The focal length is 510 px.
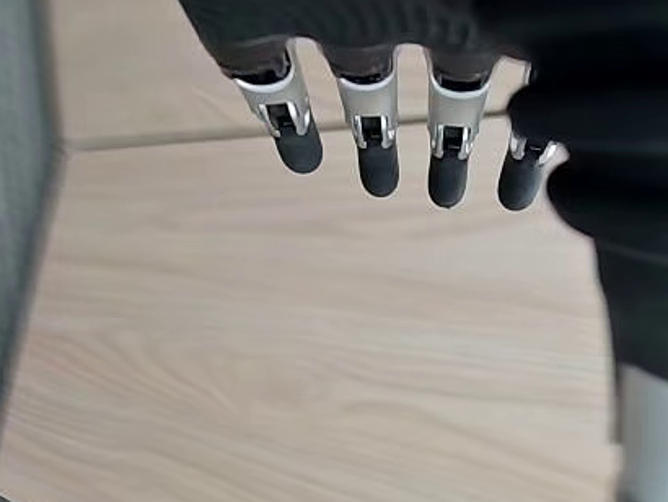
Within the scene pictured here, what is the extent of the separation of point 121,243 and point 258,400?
0.262 metres

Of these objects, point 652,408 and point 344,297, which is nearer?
point 652,408

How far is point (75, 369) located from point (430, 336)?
497 millimetres

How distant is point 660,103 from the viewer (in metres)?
0.048

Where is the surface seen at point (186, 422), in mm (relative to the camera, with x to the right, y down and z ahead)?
(-161, 190, 573)

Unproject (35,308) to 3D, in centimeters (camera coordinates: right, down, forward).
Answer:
(-39.2, 8.2, 74.5)

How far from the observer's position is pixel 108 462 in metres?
0.648

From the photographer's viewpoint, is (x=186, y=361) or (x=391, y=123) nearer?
(x=391, y=123)

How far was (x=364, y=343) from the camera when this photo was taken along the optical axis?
1.483 feet

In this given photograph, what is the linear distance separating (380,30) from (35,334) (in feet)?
2.568

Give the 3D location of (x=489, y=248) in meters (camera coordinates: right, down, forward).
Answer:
(0.121, -0.003, 0.386)

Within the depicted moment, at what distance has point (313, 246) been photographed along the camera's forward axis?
1.596ft

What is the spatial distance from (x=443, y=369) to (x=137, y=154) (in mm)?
429

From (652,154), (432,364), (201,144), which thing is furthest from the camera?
(201,144)

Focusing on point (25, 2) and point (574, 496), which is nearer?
point (574, 496)

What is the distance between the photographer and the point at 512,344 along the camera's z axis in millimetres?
373

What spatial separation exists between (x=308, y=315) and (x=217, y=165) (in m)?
0.185

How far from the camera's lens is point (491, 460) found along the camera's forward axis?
37.8 cm

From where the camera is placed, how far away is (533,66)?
6.3cm

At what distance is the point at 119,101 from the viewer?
654 mm

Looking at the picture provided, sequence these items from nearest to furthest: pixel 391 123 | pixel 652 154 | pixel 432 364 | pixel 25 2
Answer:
pixel 652 154 → pixel 391 123 → pixel 432 364 → pixel 25 2

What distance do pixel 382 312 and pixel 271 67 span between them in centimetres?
33.0

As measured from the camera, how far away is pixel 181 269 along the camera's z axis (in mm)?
588
